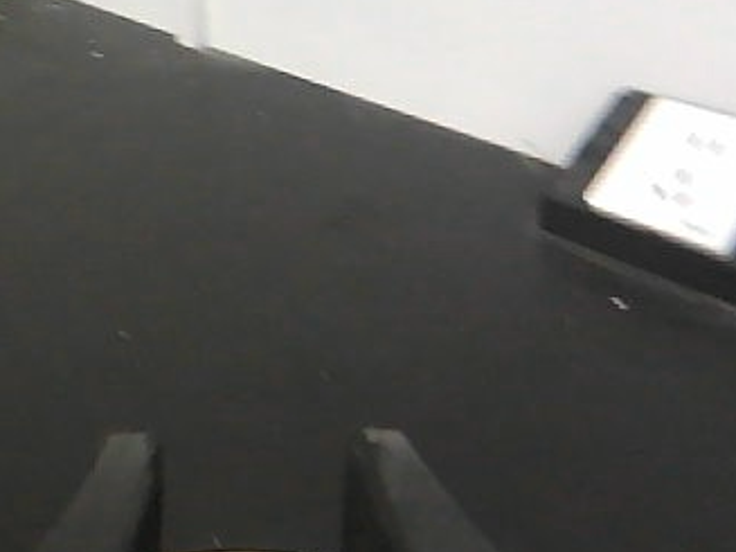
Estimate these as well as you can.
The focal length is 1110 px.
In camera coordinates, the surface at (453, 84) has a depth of 83.1 cm.
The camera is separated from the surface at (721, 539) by 47.9 cm.
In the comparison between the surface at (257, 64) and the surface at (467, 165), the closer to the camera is the surface at (467, 165).
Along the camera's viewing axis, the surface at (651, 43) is 71.0 cm out.
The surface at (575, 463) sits 51.8 cm from the camera.
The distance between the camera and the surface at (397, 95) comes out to 87.4 cm.
